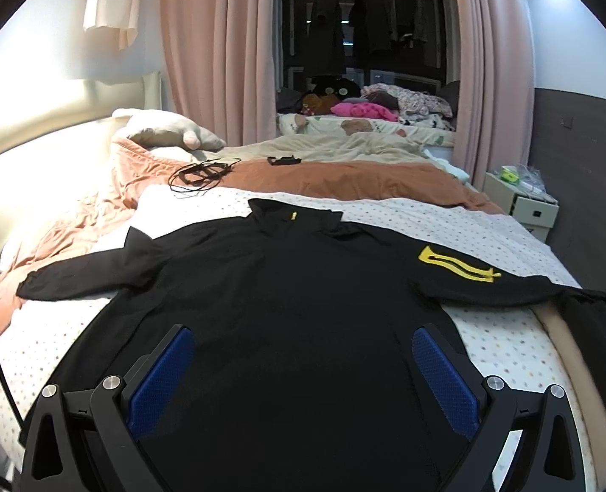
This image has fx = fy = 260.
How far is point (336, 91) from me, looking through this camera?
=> approximately 195 centimeters
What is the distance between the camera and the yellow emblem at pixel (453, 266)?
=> approximately 49 centimeters
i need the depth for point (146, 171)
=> approximately 89 centimeters
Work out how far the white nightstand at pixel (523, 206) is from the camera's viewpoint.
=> approximately 111 centimeters
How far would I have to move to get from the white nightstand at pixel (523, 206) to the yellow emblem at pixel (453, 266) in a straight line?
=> approximately 118 centimeters
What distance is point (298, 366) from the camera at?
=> approximately 31 centimeters
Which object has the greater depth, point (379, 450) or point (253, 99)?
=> point (253, 99)
